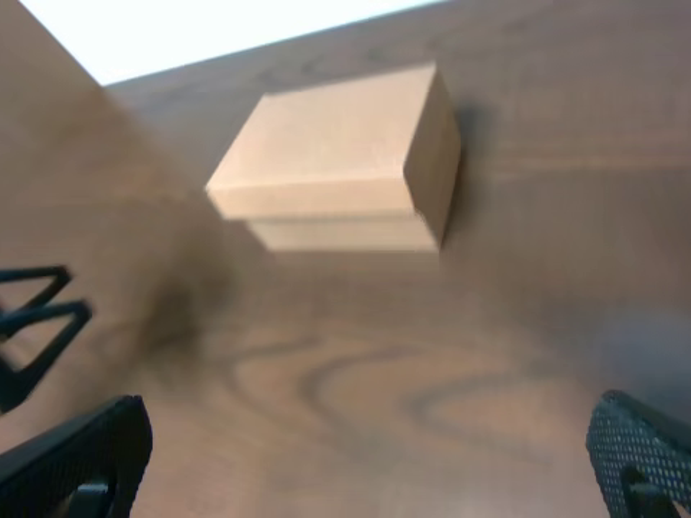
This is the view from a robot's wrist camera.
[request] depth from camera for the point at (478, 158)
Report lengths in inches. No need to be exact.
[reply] About 18 inches.
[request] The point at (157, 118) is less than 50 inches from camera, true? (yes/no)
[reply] Yes.
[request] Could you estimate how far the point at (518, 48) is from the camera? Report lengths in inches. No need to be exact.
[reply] About 21 inches.
